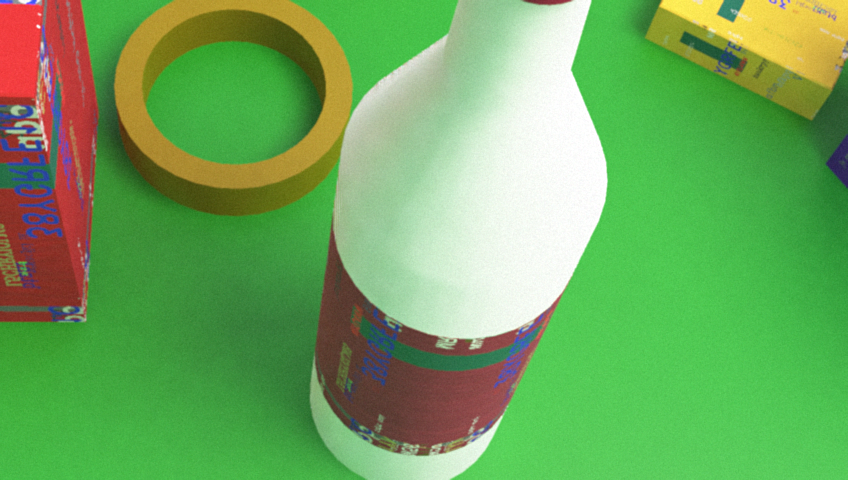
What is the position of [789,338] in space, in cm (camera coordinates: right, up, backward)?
(15.3, -4.1, -60.6)

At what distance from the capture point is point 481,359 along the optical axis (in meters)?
0.44

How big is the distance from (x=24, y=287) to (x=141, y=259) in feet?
0.19

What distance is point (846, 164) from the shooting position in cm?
63.4

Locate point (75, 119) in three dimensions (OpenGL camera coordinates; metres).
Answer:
(-0.127, 0.044, -0.530)

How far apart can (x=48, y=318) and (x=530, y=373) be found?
0.19 m

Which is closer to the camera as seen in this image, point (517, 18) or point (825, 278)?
point (517, 18)

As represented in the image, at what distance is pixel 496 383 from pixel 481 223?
107 mm

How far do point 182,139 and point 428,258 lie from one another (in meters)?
0.25

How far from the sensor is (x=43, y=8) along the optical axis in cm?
44.3

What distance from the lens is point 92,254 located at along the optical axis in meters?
0.59

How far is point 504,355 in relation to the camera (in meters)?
0.45

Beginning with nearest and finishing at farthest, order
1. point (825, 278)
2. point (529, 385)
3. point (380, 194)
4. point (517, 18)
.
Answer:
1. point (517, 18)
2. point (380, 194)
3. point (529, 385)
4. point (825, 278)

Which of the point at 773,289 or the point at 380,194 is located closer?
the point at 380,194

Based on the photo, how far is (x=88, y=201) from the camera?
22.76 inches

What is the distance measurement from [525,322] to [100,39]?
0.947 feet

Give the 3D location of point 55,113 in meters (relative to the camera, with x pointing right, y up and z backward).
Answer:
(-0.120, 0.041, -0.473)

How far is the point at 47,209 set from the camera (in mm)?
487

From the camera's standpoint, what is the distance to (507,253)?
0.39 m

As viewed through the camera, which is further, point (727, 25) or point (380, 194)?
point (727, 25)

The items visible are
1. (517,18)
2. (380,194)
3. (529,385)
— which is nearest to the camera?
(517,18)

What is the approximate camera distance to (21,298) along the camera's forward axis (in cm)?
54.9

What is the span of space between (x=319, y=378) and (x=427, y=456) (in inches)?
1.90
